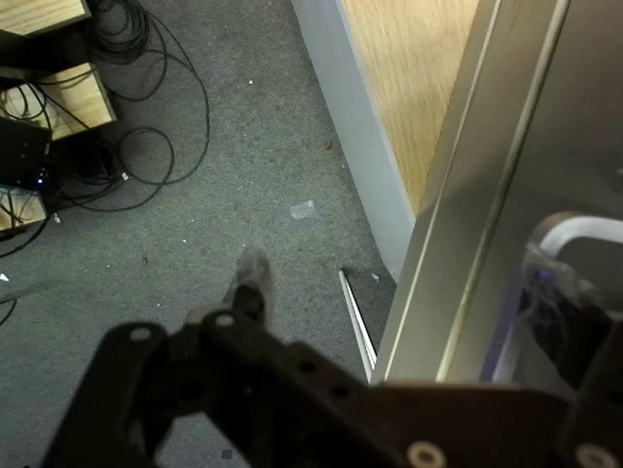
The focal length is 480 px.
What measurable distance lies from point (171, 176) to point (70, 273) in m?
0.412

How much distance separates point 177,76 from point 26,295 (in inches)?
30.08

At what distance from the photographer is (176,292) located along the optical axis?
137.9cm

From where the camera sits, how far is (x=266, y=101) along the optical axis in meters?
1.251

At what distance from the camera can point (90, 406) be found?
0.277ft

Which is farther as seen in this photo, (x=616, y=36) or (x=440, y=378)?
(x=440, y=378)

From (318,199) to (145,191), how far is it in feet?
1.573

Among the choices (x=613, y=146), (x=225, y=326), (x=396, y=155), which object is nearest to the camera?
(x=225, y=326)

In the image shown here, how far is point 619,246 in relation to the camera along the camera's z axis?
0.173 m

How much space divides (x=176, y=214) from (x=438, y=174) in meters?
1.055

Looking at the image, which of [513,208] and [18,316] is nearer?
[513,208]

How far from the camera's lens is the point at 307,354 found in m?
0.095

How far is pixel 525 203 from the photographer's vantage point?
0.804 ft

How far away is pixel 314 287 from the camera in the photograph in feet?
4.673

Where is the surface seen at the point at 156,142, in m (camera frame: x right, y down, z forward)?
(-0.414, -0.244, 1.259)

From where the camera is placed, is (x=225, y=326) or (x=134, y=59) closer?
(x=225, y=326)

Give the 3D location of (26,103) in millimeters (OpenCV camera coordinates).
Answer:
(-698, -320, 1145)

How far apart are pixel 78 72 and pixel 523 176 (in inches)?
46.09

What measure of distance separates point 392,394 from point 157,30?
1293 mm

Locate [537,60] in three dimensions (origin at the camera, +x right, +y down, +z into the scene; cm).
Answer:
(12.4, -9.5, 26.6)

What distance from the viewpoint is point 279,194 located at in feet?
4.338

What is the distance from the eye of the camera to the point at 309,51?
112.4 centimetres

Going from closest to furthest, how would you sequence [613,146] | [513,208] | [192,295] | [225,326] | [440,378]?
1. [225,326]
2. [613,146]
3. [513,208]
4. [440,378]
5. [192,295]
